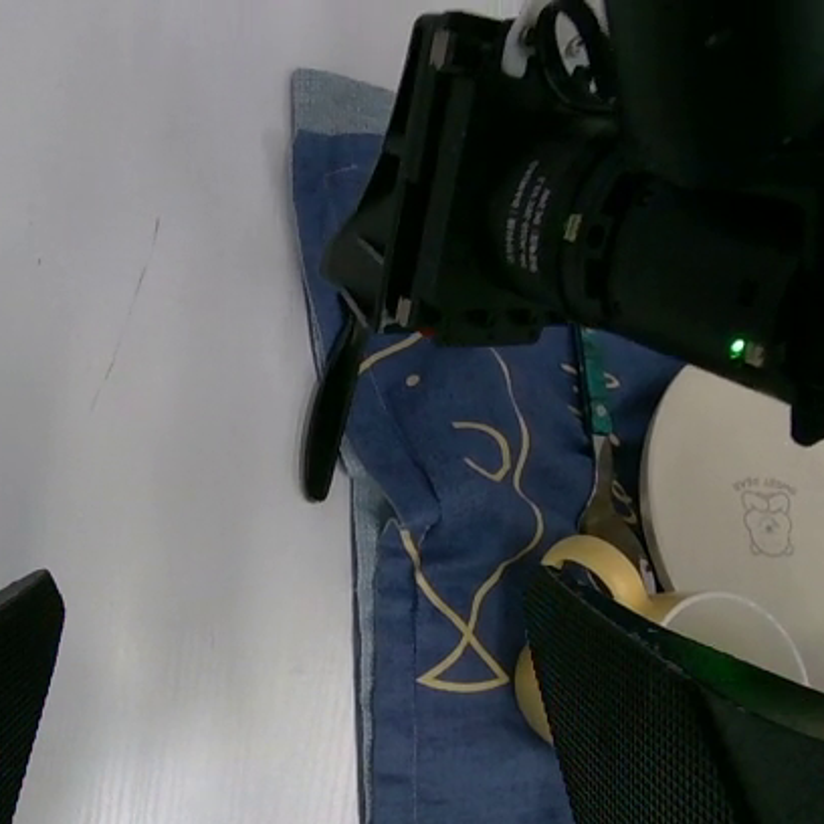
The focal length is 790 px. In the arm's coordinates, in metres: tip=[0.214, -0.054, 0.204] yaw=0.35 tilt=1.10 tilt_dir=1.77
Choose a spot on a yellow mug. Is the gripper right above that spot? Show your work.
Yellow mug: pixel (722, 621)
Where the gripper would land: (171, 620)
Offset right in the picture: about 0.200 m
Offset up in the picture: about -0.004 m
Picture right, in the arm's axes = (cos(yaw), sin(yaw)) = (cos(0.35), sin(0.35)) = (0.939, 0.343)
Picture up, in the arm's axes = (-sin(yaw), cos(yaw)) = (-0.343, 0.939)
Move = offset right * picture right + offset up * picture up = 0.200 * (0.939, 0.343) + (-0.004) * (-0.343, 0.939) = (0.189, 0.065) m
Target = tip + move = (0.214, -0.054) + (0.189, 0.065) = (0.403, 0.011) m
Length of the move = sqrt(0.189^2 + 0.065^2) = 0.200 m
Lined up (within 0.02 m)? 0.200 >= 0.02, so no
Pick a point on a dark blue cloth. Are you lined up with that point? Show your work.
Dark blue cloth: pixel (469, 459)
Where the gripper would land: (171, 620)
Offset right in the picture: about 0.124 m
Offset up in the picture: about 0.068 m
Picture right, in the arm's axes = (cos(yaw), sin(yaw)) = (cos(0.35), sin(0.35)) = (0.939, 0.343)
Picture up, in the arm's axes = (-sin(yaw), cos(yaw)) = (-0.343, 0.939)
Move = offset right * picture right + offset up * picture up = 0.124 * (0.939, 0.343) + 0.068 * (-0.343, 0.939) = (0.093, 0.106) m
Target = tip + move = (0.214, -0.054) + (0.093, 0.106) = (0.307, 0.052) m
Length of the move = sqrt(0.093^2 + 0.106^2) = 0.141 m
Lined up (within 0.02 m)? 0.141 >= 0.02, so no
